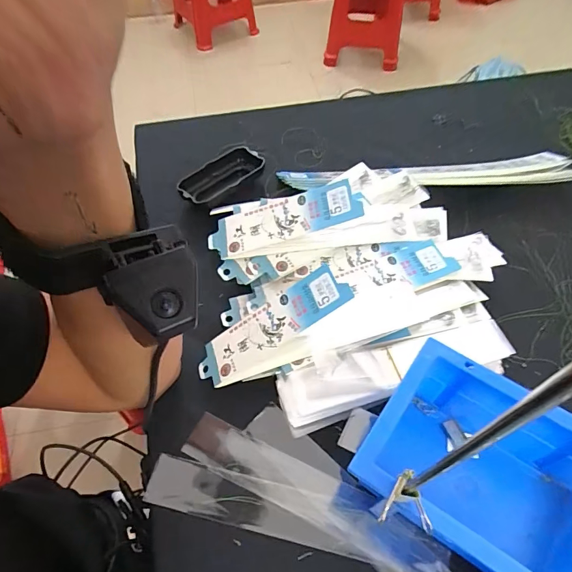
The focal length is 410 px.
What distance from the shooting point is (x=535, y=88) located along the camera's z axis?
68.2cm

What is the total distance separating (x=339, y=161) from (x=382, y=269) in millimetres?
239

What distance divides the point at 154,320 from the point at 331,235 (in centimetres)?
31.7

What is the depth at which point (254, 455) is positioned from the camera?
34.4 cm

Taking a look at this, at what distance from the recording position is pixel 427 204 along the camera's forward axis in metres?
0.483

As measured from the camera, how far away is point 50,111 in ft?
0.346

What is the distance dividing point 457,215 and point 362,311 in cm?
18.2

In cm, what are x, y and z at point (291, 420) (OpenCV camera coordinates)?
(0.5, 12.2, 35.9)

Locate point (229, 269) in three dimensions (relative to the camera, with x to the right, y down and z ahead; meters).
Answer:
(-0.061, -0.017, 0.443)

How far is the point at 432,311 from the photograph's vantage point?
0.411 meters

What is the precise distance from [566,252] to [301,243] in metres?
0.310

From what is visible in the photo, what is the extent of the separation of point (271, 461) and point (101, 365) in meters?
0.166

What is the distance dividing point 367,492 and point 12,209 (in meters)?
0.318

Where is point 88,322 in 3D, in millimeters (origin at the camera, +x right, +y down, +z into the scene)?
(-109, 21, 223)

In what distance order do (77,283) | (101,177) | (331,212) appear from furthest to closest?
(331,212) → (77,283) → (101,177)

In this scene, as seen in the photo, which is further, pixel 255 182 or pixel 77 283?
pixel 255 182

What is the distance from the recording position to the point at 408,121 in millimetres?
645

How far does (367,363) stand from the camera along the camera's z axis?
0.393 meters

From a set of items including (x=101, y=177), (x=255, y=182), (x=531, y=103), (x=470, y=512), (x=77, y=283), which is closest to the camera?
(x=101, y=177)

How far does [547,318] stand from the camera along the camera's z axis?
0.432 metres

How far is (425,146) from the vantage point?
2.038 ft

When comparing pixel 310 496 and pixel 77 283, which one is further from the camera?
pixel 310 496

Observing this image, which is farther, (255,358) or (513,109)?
(513,109)
